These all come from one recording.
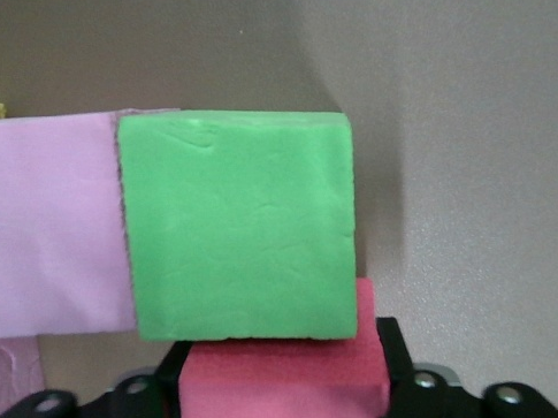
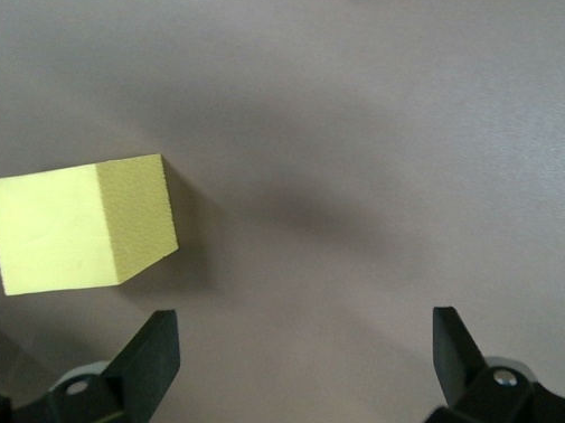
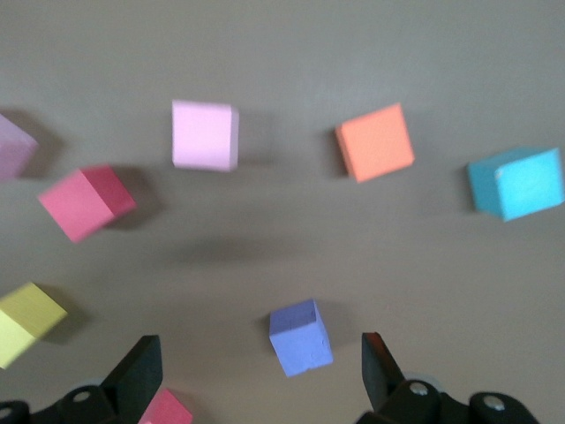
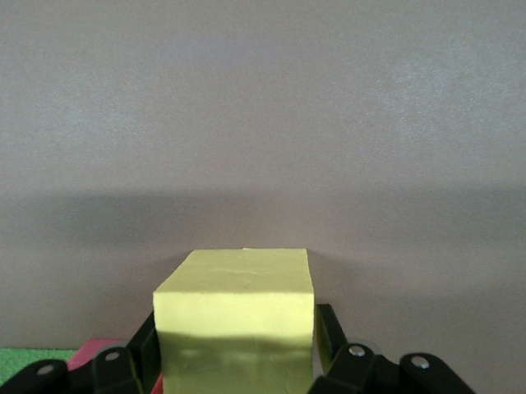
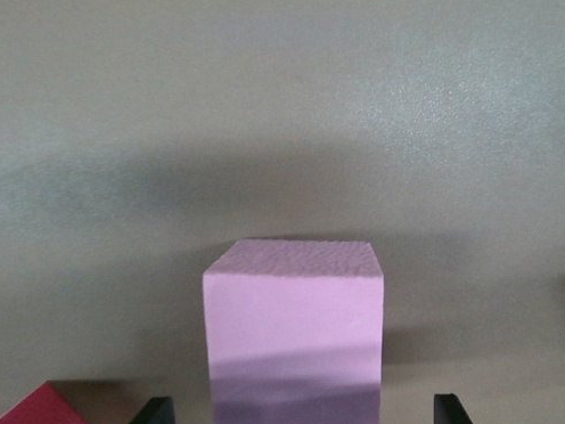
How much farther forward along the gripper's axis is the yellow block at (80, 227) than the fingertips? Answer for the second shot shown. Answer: About 0.049 m along the axis.
